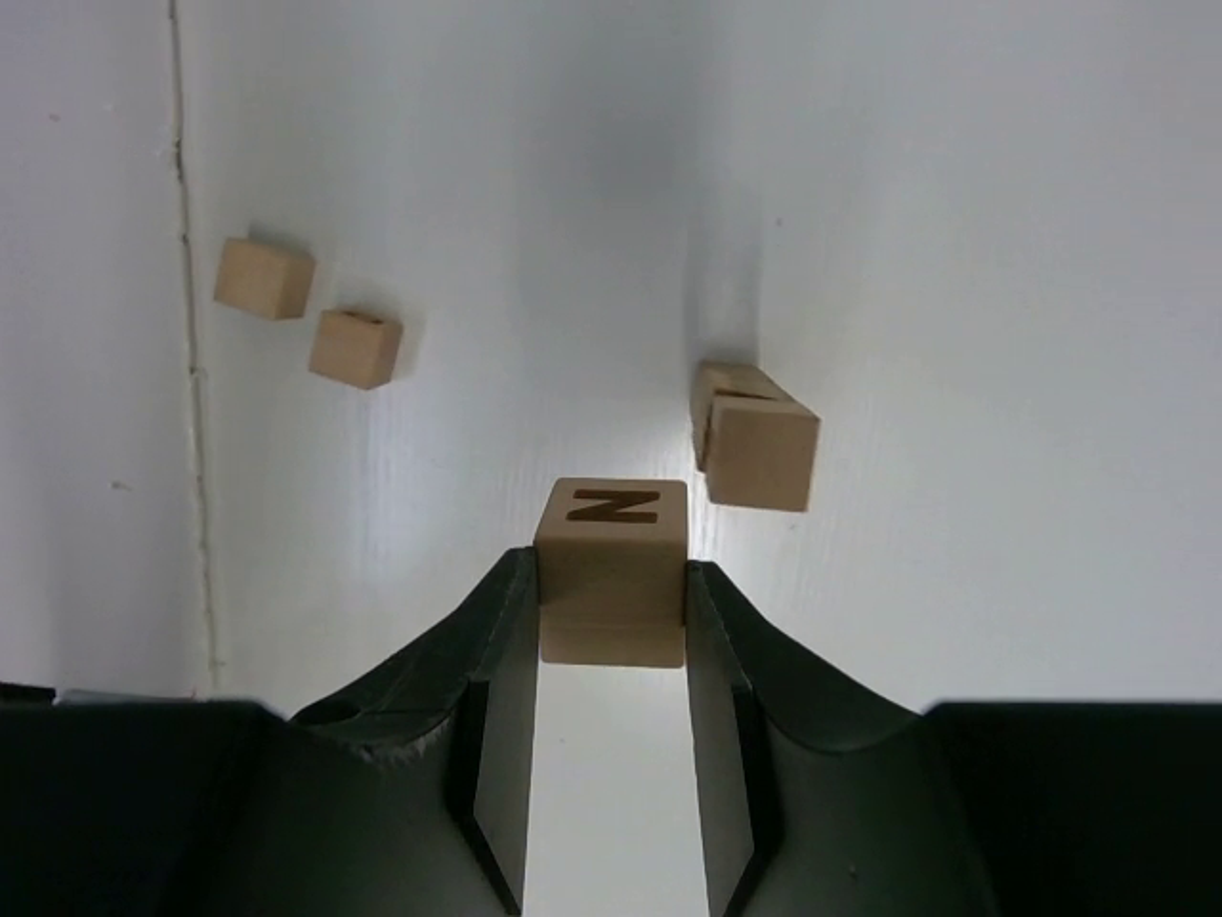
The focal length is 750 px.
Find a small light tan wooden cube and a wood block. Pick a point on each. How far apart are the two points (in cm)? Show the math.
Small light tan wooden cube: at (613, 535), depth ≈ 14.2 cm
Wood block: at (264, 281), depth ≈ 33.7 cm
Gap in the image plane ≈ 18.8 cm
Depth gap = 33.7 − 14.2 = 19.5 cm
Straight-line distance = √(gap in the image plane² + depth gap²) = √(18.8² + 19.5²) = 27.1 cm
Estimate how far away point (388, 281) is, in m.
0.36
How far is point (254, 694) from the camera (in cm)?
41.8
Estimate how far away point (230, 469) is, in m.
0.39
